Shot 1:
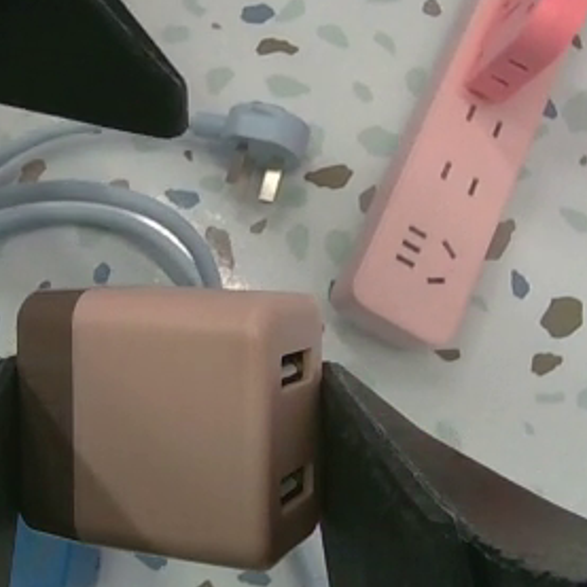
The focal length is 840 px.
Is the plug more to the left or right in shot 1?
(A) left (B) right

A

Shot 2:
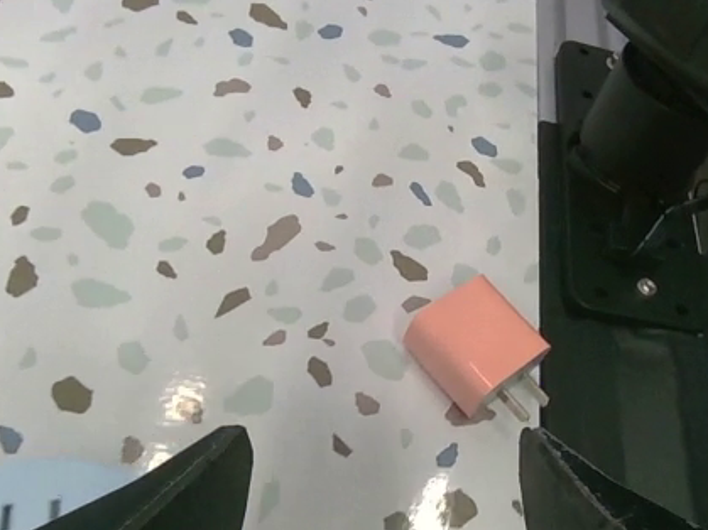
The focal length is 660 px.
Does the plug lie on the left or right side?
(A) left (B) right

B

